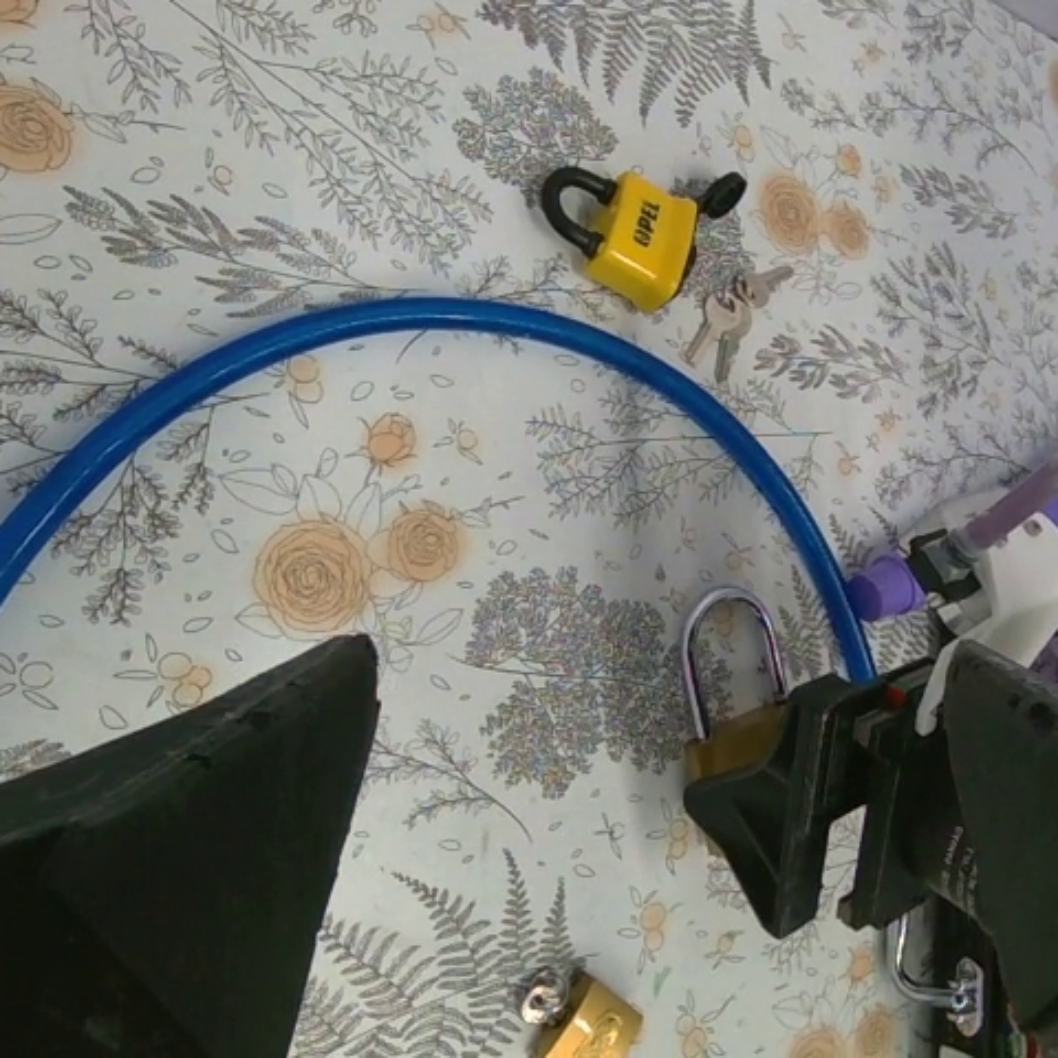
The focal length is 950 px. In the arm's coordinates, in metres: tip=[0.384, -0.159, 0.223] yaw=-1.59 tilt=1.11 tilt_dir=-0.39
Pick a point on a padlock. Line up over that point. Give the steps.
Padlock: pixel (638, 243)
Spot straight below the gripper: (288, 652)
Offset right in the picture ≈ 0.117 m
Offset up in the picture ≈ 0.163 m
Picture right, in the arm's axes = (cos(yaw), sin(yaw)) = (cos(-1.59), sin(-1.59)) = (-0.019, -1.000)
Picture up, in the arm's axes = (-sin(yaw), cos(yaw)) = (1.000, -0.019)
Move = offset right × picture right + offset up × picture up = 0.117 × (-0.019, -1.000) + 0.163 × (1.000, -0.019) = (0.161, -0.120) m
New position = tip + move = (0.384, -0.159) + (0.161, -0.120) = (0.545, -0.279) m
Distance to move = √(0.161² + (-0.120)²) = 0.201 m
Lined up before moving (within 0.02 m)? 0.201 ≥ 0.02, so no
